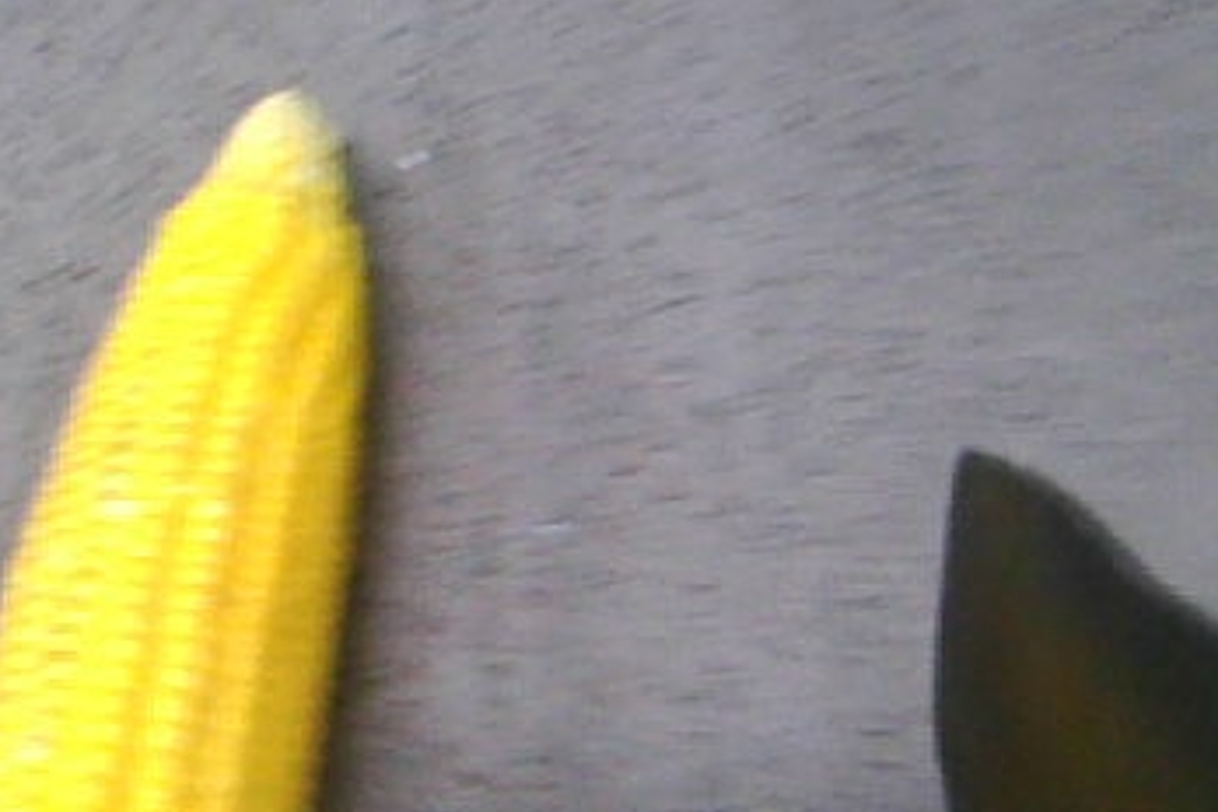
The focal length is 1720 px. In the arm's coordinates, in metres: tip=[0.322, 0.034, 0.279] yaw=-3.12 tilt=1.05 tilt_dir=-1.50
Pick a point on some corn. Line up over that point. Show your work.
Corn: at (169, 607)
Going straight down, the gripper lands: below the picture
Error right in the picture: about -0.053 m
Error up in the picture: about 0.060 m
Picture right, in the arm's axes = (cos(yaw), sin(yaw)) = (cos(-3.12), sin(-3.12)) = (-1.000, -0.022)
Picture up, in the arm's axes = (-sin(yaw), cos(yaw)) = (0.022, -1.000)
Move = error right * picture right + error up * picture up = -0.053 * (-1.000, -0.022) + 0.060 * (0.022, -1.000) = (0.054, -0.059) m
Goal = tip + move = (0.322, 0.034) + (0.054, -0.059) = (0.376, -0.025) m
Distance to move = sqrt(0.054^2 + (-0.059)^2) = 0.080 m
Lined up to begin with (within 0.02 m)? 0.080 >= 0.02, so no
